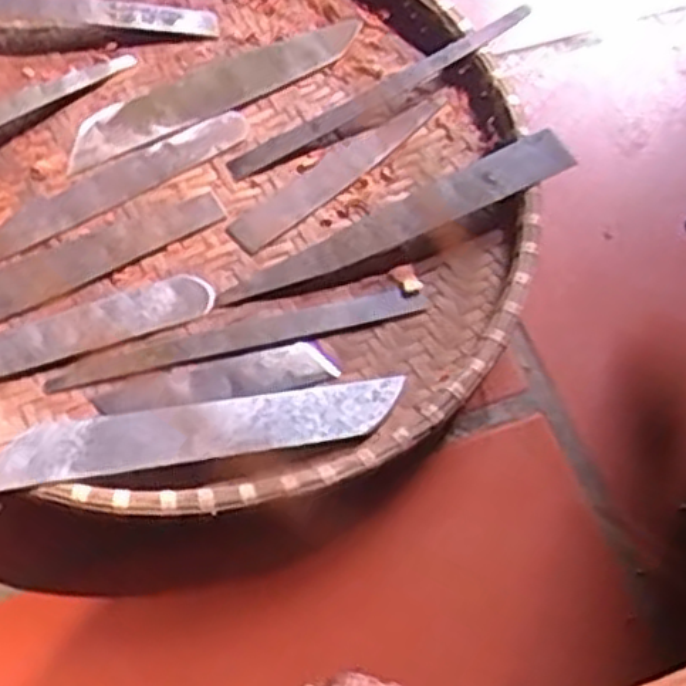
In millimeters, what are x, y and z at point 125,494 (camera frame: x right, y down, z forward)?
(-87, 61, 387)

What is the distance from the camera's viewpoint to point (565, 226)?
1.595 feet

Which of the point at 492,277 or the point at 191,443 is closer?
the point at 191,443

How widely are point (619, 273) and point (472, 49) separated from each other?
0.137 meters

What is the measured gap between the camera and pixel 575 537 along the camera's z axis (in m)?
0.445

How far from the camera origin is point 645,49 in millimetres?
542

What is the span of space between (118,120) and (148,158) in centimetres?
2.8

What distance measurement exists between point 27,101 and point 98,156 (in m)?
0.044

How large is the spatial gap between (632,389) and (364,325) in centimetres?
13.5

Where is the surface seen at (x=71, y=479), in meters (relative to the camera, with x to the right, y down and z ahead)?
(-0.108, 0.054, 0.383)

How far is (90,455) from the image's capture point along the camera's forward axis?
38.9 cm

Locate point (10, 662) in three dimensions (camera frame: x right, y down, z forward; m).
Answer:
(-0.134, 0.129, 0.391)

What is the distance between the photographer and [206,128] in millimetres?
485

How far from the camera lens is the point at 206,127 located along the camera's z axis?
0.485 m

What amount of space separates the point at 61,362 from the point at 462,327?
0.606ft

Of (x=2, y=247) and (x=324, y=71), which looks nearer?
(x=2, y=247)

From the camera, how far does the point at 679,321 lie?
47.5cm

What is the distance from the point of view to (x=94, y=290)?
0.445m

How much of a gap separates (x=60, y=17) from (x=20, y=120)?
64 mm

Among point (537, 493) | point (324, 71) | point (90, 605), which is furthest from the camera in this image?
point (324, 71)

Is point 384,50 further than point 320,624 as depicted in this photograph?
Yes

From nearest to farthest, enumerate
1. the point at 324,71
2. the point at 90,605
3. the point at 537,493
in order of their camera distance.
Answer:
the point at 90,605 < the point at 537,493 < the point at 324,71

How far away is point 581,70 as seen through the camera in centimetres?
53.9
